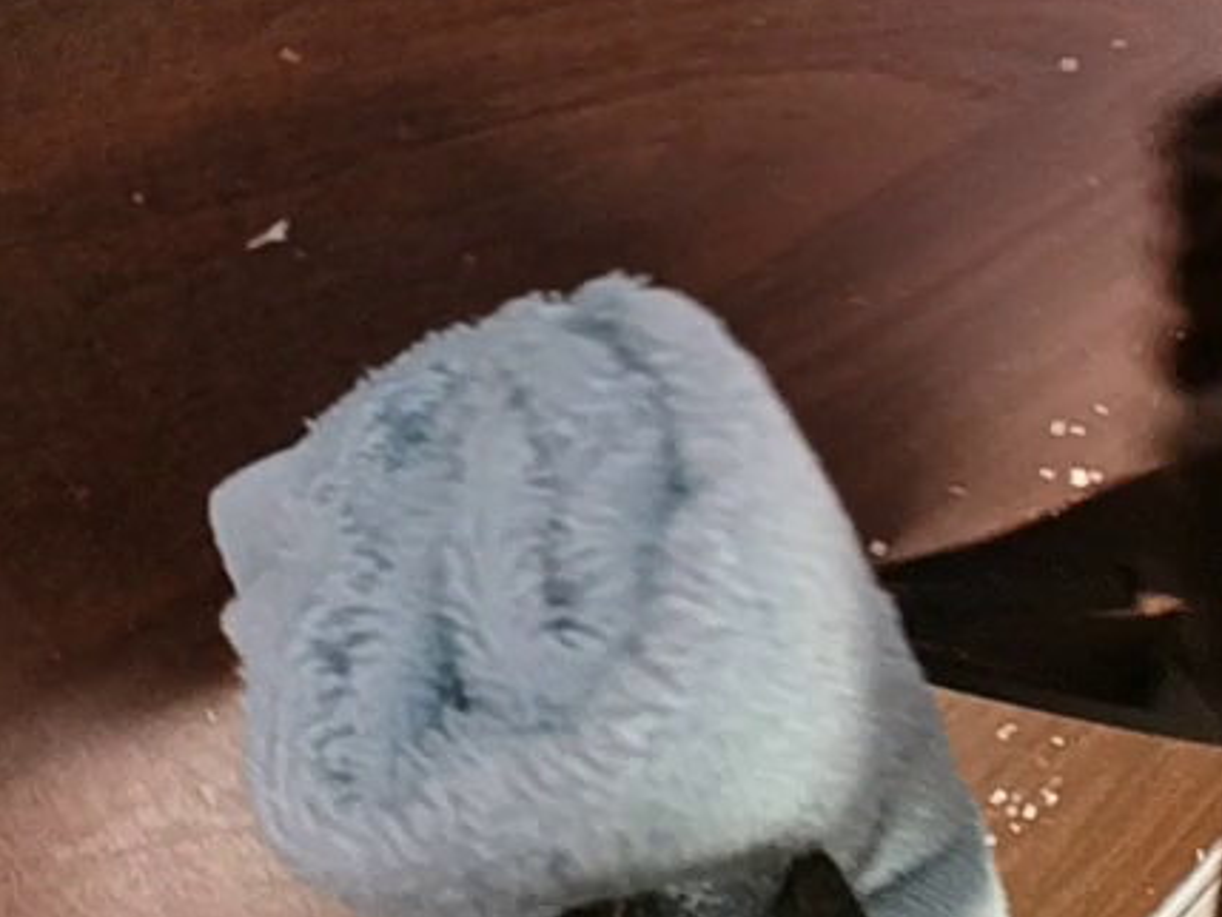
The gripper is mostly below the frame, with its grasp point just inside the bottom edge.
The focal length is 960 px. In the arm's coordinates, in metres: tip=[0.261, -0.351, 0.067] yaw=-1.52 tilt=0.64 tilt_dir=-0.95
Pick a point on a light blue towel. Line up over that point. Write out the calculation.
Light blue towel: at (565, 627)
Where the gripper would land: (709, 895)
Offset right in the image ≈ -0.016 m
Offset up in the image ≈ 0.035 m
Image right, in the arm's axes = (cos(yaw), sin(yaw)) = (cos(-1.52), sin(-1.52)) = (0.051, -0.999)
Image up, in the arm's axes = (-sin(yaw), cos(yaw)) = (0.999, 0.051)
Move = offset right · image right + offset up · image up = -0.016 · (0.051, -0.999) + 0.035 · (0.999, 0.051) = (0.034, 0.018) m
Goal = tip + move = (0.261, -0.351) + (0.034, 0.018) = (0.295, -0.333) m
Length of the move = √(0.034² + 0.018²) = 0.038 m
Lined up to begin with (within 0.02 m)? 0.038 ≥ 0.02, so no
